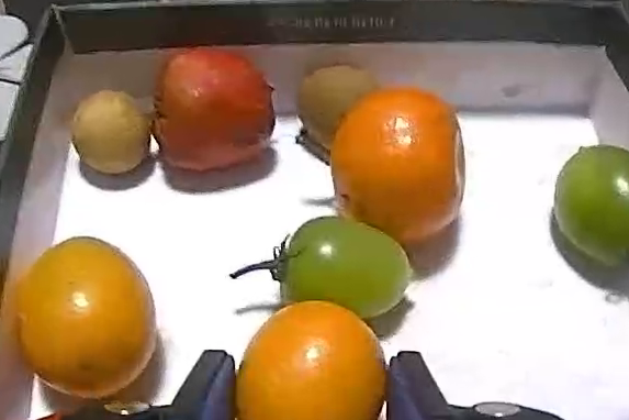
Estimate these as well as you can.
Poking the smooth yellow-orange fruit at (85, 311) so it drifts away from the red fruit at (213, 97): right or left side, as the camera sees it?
right

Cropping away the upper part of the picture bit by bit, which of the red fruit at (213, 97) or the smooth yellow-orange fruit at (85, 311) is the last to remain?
the smooth yellow-orange fruit

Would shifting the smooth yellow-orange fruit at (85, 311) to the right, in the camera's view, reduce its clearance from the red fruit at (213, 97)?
yes

